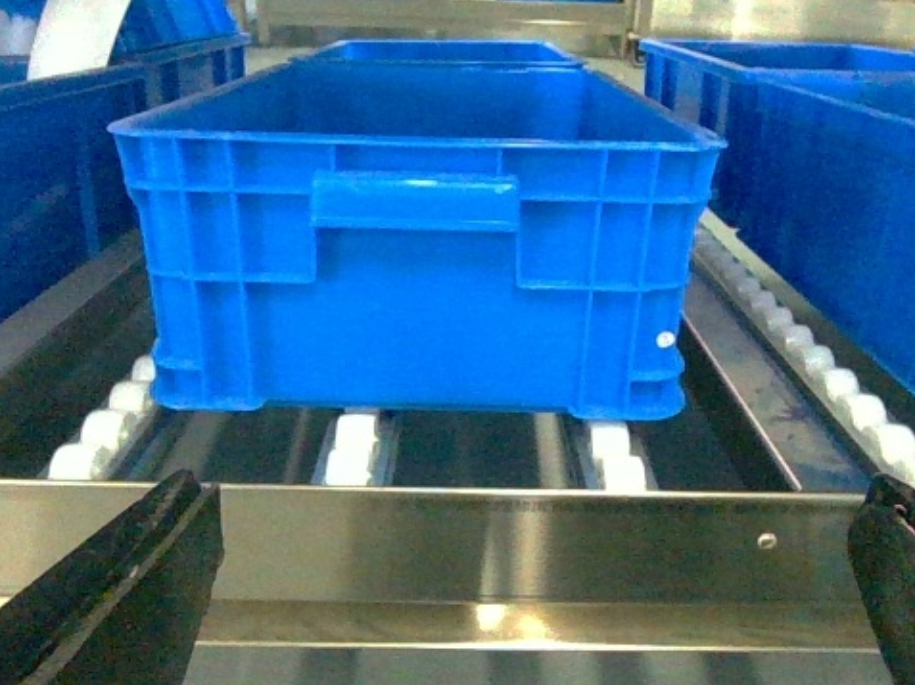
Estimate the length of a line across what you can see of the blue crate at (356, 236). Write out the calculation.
Real size ≈ 28.8 cm
Endpoints: (144, 232), (691, 243)
Size in pixels = √((691 − 144)² + (243 − 232)²) = 547 px
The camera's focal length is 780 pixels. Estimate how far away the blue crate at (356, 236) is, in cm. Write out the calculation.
Depth = focal length × real size ÷ size in pixels = 780 × 28.8 ÷ 547 = 41.1 cm
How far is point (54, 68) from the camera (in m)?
0.702
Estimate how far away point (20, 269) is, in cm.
55.4
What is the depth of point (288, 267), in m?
0.410
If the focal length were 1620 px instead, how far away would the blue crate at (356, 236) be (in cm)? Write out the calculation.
Depth = focal length × real size ÷ size in pixels = 1620 × 28.8 ÷ 547 = 85.3 cm
